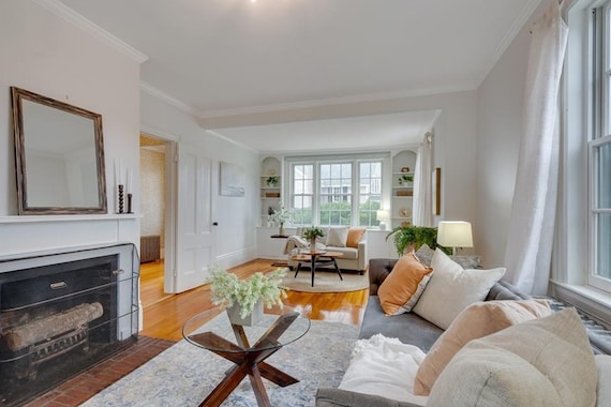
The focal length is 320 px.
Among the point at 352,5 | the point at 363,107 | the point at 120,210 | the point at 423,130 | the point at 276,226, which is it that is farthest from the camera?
the point at 276,226

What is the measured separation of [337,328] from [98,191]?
2.45 m

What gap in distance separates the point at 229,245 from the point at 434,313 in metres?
4.65

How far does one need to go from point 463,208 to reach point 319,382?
2485 mm

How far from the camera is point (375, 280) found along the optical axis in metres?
2.80

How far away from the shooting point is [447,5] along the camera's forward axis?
223cm

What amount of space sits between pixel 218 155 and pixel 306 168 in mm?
2517

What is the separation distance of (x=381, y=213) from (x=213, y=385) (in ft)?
17.0

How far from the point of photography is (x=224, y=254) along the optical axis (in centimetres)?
592

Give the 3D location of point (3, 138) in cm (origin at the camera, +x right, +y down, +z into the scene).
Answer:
(-188, -41, 190)

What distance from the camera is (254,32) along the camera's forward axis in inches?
99.7

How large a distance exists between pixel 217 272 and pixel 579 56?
7.71ft

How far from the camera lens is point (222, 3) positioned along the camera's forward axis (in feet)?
7.08

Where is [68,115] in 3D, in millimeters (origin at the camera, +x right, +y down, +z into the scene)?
(-1767, -658, 2280)

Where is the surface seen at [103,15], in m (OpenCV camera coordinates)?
(-1.52, -1.41, 2.29)

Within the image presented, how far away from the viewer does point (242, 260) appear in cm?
659

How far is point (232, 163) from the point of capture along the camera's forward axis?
6006 mm

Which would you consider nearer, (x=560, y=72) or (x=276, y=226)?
(x=560, y=72)

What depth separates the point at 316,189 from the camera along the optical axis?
24.0 ft

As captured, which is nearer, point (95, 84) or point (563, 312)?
point (563, 312)

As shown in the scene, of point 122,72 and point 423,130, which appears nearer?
point 122,72

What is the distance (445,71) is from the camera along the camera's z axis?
329 cm

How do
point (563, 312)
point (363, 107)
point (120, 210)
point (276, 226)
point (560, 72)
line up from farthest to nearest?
point (276, 226) → point (363, 107) → point (120, 210) → point (560, 72) → point (563, 312)
